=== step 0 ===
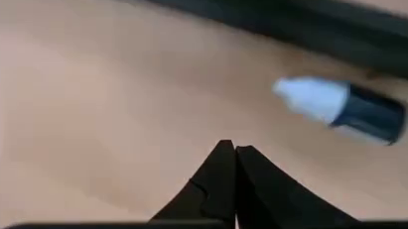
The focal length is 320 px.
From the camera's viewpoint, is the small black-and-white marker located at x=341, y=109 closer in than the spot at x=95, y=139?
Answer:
Yep
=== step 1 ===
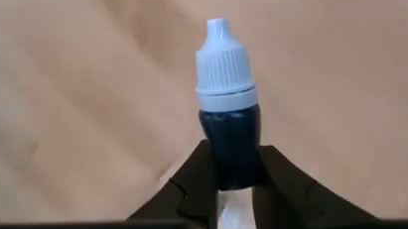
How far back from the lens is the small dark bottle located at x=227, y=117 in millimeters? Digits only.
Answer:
87
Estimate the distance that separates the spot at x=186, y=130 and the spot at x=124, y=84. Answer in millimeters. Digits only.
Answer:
65
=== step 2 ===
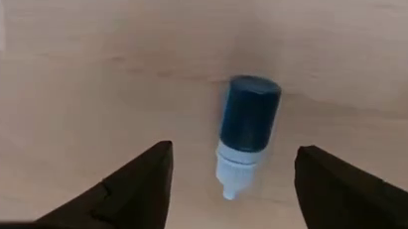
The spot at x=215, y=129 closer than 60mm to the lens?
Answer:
Nope
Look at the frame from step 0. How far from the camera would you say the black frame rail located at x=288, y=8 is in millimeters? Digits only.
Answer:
114
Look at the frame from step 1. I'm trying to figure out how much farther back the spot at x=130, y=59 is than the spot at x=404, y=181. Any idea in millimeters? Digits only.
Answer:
41
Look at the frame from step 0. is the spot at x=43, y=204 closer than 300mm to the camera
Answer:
Yep
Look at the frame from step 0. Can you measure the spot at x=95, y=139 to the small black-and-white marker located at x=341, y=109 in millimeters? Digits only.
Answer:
112
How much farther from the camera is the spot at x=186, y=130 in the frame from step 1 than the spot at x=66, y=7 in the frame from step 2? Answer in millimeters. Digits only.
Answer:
145
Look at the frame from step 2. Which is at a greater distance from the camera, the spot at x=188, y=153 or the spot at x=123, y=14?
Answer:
spot at x=188, y=153
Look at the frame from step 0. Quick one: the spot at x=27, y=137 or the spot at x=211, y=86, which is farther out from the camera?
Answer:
spot at x=27, y=137
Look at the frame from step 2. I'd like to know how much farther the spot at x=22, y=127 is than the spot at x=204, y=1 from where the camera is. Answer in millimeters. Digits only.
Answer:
22
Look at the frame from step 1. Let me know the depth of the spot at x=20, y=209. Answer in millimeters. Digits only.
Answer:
390
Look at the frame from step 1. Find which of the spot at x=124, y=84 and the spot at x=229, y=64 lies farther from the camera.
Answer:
spot at x=124, y=84
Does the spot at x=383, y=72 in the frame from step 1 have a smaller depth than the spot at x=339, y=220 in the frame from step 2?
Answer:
Nope
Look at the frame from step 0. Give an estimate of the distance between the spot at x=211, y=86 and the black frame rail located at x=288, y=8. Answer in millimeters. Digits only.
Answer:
46
